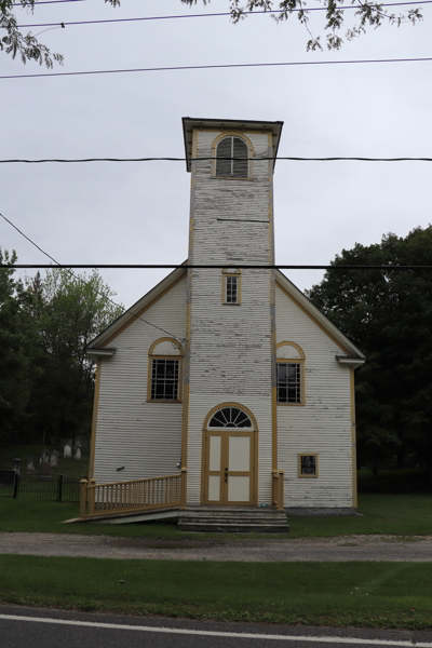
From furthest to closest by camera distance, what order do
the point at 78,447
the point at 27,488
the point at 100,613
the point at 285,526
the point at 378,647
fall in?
1. the point at 78,447
2. the point at 27,488
3. the point at 285,526
4. the point at 100,613
5. the point at 378,647

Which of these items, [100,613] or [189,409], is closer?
[100,613]

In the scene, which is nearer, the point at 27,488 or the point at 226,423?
the point at 226,423

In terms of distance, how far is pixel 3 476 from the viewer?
24.3 m

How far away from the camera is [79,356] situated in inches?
2040

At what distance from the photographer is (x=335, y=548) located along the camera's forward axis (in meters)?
12.7

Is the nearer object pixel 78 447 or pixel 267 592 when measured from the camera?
pixel 267 592

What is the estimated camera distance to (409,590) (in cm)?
830

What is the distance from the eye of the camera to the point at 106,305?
53156mm

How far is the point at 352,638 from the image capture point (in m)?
5.97

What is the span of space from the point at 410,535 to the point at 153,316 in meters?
10.9

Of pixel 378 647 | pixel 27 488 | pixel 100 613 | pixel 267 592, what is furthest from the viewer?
pixel 27 488

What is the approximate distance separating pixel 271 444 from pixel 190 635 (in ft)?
39.0

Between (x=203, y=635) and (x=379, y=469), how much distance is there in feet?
155

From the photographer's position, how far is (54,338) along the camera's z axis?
51656mm

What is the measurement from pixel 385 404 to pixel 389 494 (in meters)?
4.48

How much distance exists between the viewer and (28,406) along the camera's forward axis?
165 ft

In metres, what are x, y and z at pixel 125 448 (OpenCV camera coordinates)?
(-3.04, 4.21, 19.70)

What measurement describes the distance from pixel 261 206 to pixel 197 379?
621 centimetres

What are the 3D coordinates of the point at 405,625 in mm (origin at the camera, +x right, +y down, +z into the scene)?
(2071, 3298, 6383)

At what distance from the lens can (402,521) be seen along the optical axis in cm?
1747

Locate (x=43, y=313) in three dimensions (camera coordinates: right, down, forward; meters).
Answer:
(-14.62, -0.87, 49.59)

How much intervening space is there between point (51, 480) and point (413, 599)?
23.0m
